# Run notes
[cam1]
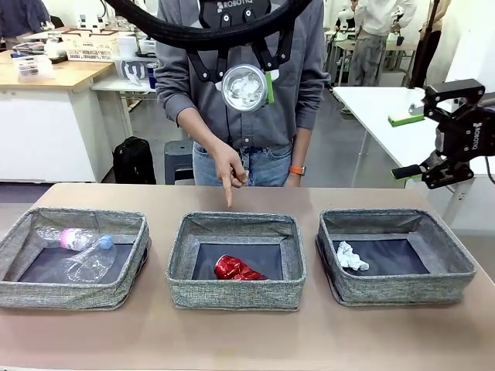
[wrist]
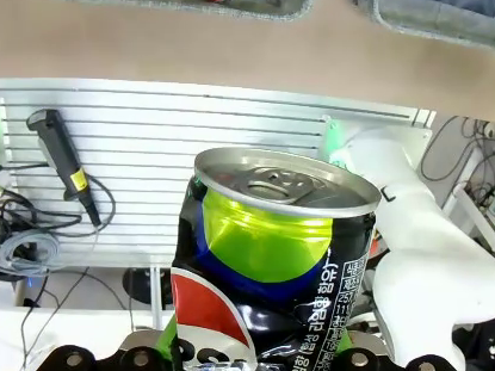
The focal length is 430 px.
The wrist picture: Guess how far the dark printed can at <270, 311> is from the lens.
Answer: about 114 mm
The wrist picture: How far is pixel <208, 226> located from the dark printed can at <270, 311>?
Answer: about 29 mm
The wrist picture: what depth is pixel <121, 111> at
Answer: about 628 mm
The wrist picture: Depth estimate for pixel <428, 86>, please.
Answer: about 623 mm
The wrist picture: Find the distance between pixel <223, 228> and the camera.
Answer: about 114 mm
